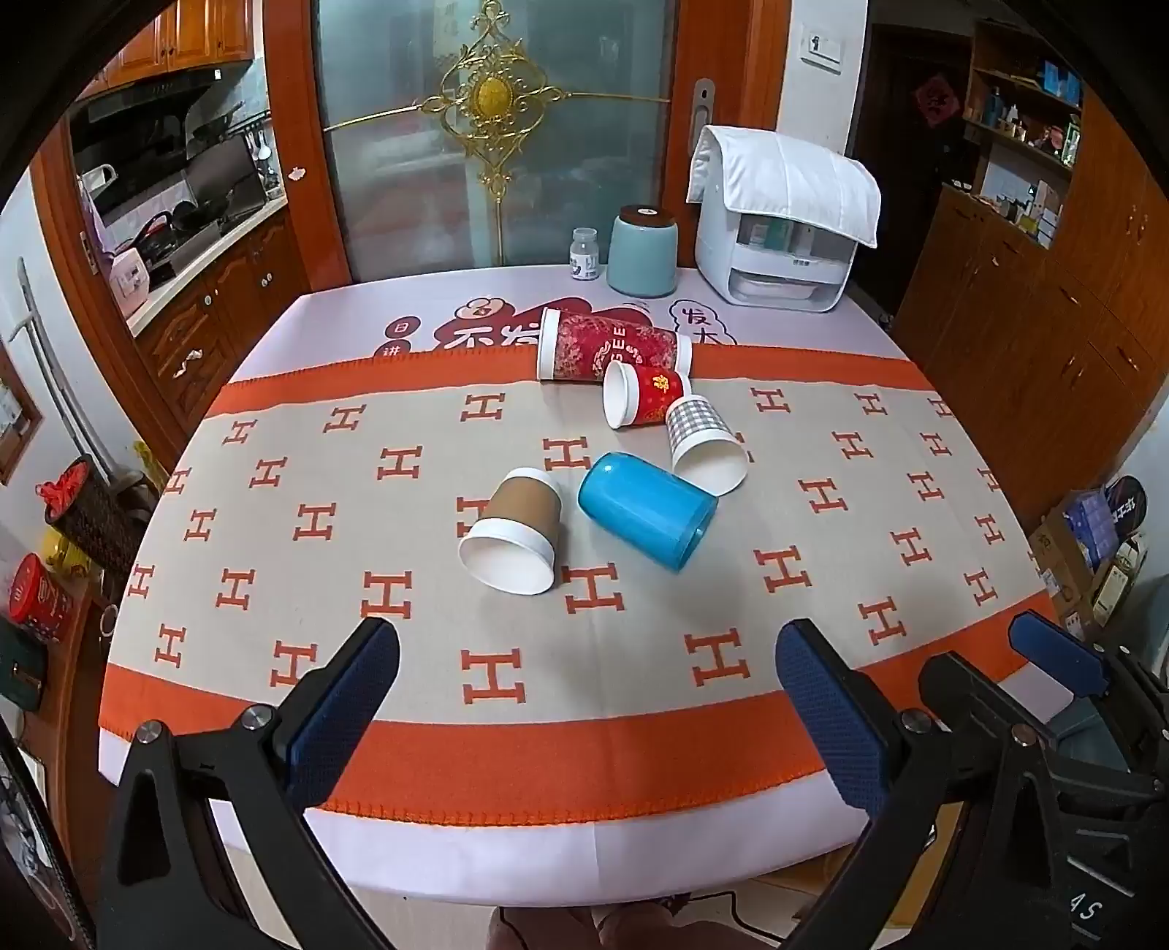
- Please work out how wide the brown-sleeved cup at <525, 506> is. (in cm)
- 6.6 cm
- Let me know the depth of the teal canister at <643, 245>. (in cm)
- 61.6 cm
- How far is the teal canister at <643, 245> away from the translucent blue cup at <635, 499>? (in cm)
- 46.8 cm
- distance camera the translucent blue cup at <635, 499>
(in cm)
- 36.2 cm
